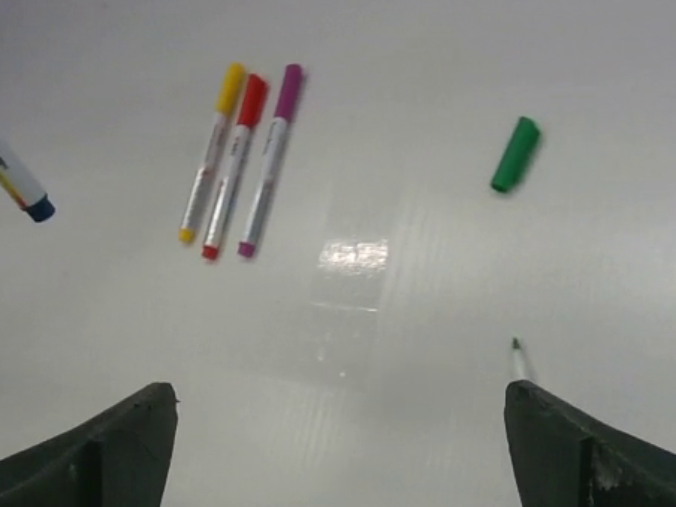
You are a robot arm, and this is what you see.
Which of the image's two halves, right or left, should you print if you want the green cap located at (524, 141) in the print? right
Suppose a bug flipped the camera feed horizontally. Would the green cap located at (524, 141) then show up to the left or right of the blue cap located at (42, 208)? left
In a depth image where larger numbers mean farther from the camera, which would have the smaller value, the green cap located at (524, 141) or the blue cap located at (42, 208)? the blue cap
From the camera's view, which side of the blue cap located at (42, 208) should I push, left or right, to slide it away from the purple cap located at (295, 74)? right
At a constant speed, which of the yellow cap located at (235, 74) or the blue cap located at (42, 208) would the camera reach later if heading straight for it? the yellow cap
